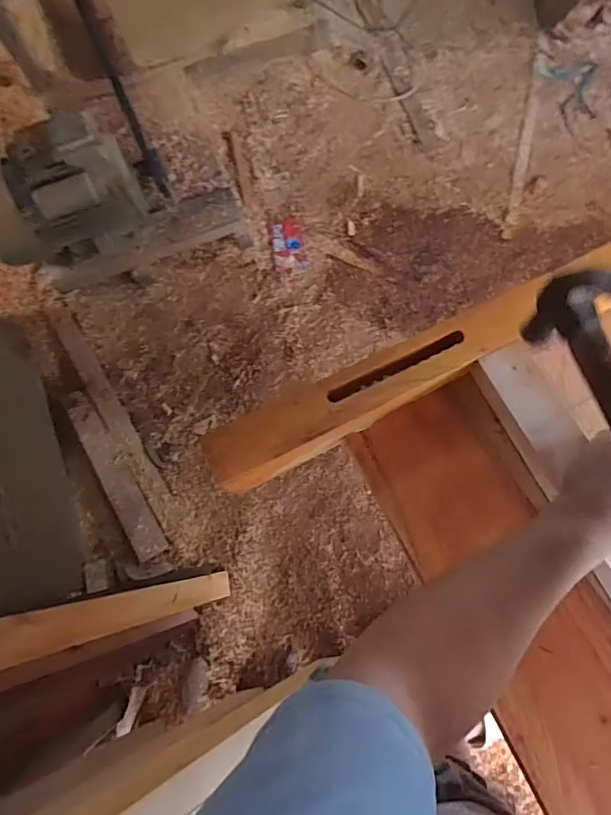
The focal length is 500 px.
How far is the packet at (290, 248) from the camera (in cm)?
160.4
